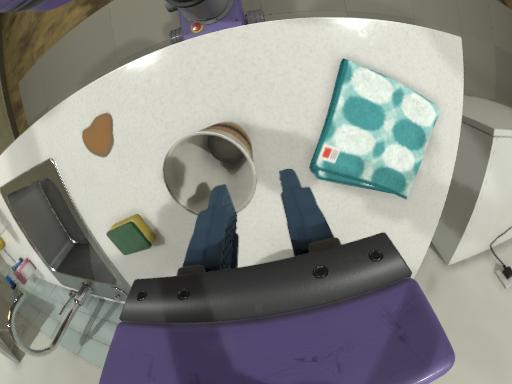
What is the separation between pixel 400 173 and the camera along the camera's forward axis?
0.914ft

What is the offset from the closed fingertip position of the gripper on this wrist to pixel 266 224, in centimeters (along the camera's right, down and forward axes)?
(1.7, 5.3, 20.4)

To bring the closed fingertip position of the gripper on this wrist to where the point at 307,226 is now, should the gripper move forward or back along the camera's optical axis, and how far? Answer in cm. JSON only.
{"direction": "back", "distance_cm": 6.4}

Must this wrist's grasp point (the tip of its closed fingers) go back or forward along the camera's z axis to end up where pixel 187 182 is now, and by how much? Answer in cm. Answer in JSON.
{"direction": "forward", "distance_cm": 7.7}

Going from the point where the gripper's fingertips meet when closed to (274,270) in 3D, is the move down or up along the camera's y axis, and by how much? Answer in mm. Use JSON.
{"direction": "down", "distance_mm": 22}

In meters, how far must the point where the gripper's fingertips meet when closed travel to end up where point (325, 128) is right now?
0.161

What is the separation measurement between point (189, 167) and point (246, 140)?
0.240 ft

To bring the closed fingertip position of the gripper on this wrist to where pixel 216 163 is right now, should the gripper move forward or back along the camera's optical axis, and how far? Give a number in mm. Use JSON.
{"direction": "forward", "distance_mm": 138}

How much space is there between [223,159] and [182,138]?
0.122 meters

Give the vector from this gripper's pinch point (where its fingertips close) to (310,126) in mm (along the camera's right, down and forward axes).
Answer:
(71, -88, 117)

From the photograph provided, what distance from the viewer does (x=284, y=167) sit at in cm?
30.4

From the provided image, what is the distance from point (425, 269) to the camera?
0.507m

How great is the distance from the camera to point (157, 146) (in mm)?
297

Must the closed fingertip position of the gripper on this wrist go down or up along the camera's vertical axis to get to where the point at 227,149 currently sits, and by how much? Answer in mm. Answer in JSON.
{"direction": "up", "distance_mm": 59}

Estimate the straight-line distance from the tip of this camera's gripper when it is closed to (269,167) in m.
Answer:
0.157

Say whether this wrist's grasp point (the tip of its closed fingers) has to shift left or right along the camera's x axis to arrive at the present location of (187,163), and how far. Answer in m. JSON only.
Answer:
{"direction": "left", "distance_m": 0.078}

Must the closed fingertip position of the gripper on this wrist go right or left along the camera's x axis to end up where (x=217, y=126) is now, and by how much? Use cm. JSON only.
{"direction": "left", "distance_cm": 4.0}

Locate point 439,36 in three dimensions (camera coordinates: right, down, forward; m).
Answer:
(0.269, -0.228, 0.174)

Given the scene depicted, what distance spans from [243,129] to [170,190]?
120mm

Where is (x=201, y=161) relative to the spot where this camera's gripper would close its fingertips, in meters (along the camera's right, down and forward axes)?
(-0.070, -0.040, 0.114)
